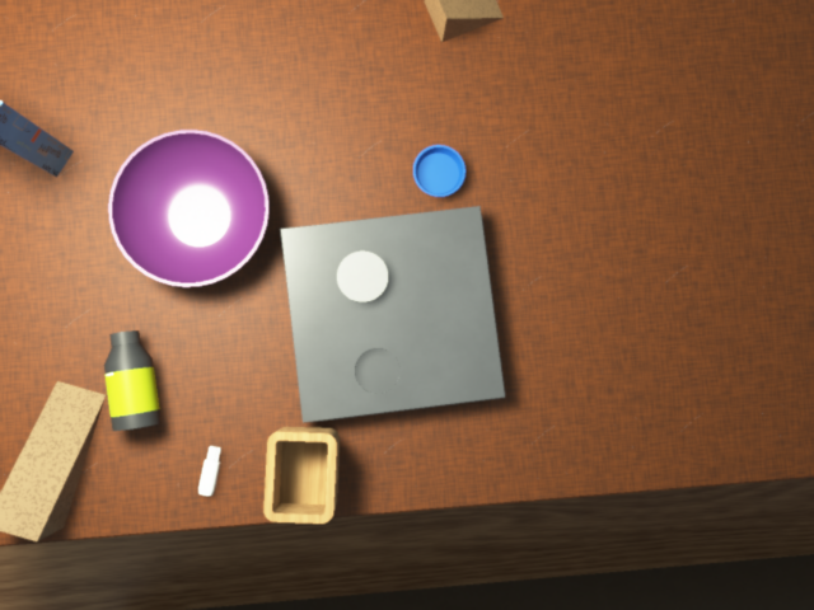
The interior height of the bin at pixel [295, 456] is 5.8 cm.
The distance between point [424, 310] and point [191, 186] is 29.3 cm.
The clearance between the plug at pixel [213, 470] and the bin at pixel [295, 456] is 5.7 cm.
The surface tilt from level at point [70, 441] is 25 degrees.
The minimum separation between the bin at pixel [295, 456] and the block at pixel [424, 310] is 0.7 cm.
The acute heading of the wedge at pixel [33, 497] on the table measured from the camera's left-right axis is 74 degrees.
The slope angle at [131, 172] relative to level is 69 degrees.
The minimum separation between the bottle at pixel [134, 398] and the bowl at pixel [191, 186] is 6.1 cm.
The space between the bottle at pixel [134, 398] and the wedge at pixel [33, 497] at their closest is 1.9 cm.
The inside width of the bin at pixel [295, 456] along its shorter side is 5.3 cm.
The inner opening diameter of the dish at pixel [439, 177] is 5.3 cm.
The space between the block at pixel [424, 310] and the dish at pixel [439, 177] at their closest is 1.8 cm.
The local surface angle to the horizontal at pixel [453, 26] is 90 degrees.
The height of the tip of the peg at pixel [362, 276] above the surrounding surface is 1.0 cm.
